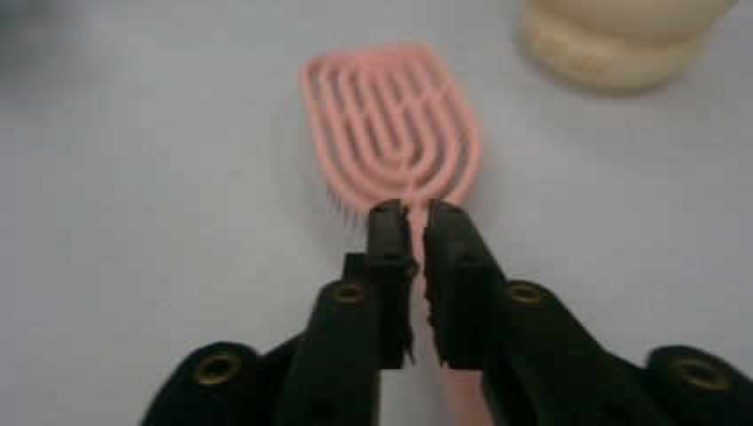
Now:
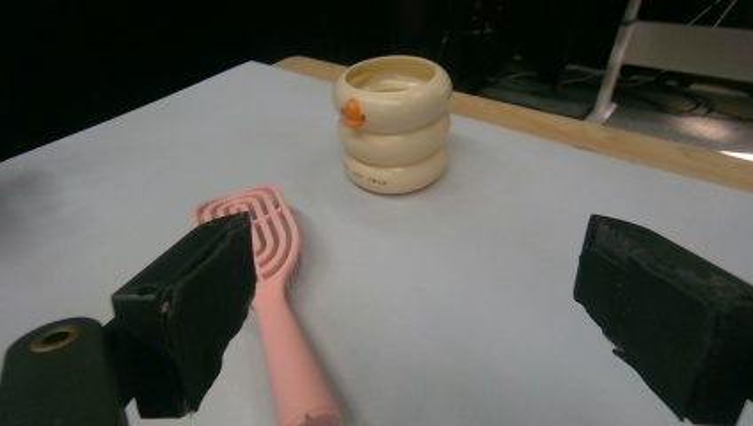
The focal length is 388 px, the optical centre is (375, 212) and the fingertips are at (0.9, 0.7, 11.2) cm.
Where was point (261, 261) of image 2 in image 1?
[420, 176]
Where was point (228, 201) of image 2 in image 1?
[353, 60]
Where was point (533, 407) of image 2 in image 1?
out of view
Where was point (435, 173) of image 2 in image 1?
[679, 65]
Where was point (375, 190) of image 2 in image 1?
[572, 77]
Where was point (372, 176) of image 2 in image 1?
[583, 52]
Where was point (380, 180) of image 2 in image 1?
[597, 62]
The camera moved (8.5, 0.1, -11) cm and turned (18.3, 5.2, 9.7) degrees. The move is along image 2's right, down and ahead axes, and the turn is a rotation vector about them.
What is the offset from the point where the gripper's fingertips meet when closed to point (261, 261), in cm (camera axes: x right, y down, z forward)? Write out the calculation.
Match in image 1: (420, 176)
Lens distortion: small
With the camera's turn undone = (420, 176) rotated by (-18.3, -5.2, -9.7) degrees = (389, 297)
Parallax in x = 389 - 261 = 128 px
Pixels from centre = 389 - 375 = 14 px
Depth = (focal length * move right - pixels from centre * move ahead) / parallax = (388 * 8.5 - 14 * (-11)) / 128 = (3298 - (-154)) / 128 = 3452 / 128 = 27.0 cm
Right of the camera = (x - centre x) * depth / focal length = (261 - 375) * 27.0 / 388 = -7.9 cm
Down from the camera = (y - centre y) * depth / focal length = (261 - 212) * 27.0 / 388 = 3.4 cm
Offset = (right, down, depth) - fingertips = (-7.9, 3.4, 27.0) - (0.9, 0.7, 11.2) = (-8.8, 2.7, 15.8) cm
If I closed now, would that point be between the fingertips? no
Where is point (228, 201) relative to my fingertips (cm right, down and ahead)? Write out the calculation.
Match in image 1: (353, 60)
Lens distortion: small
With the camera's turn undone = (353, 60) rotated by (-18.3, -5.2, -9.7) degrees = (306, 198)
Parallax in x = 306 - 228 = 78 px
Pixels from centre = 306 - 375 = -69 px
Depth = (focal length * move right - pixels from centre * move ahead) / parallax = (388 * 8.5 - (-69) * (-11)) / 78 = (3298 - 759) / 78 = 2539 / 78 = 32.6 cm
Right of the camera ≈ -12.5 cm
Down from the camera ≈ -0.9 cm
Offset = (right, down, depth) - fingertips = (-12.5, -0.9, 32.6) - (0.9, 0.7, 11.2) = (-13.4, -1.6, 21.4) cm
If I closed now, would that point be between the fingertips? no
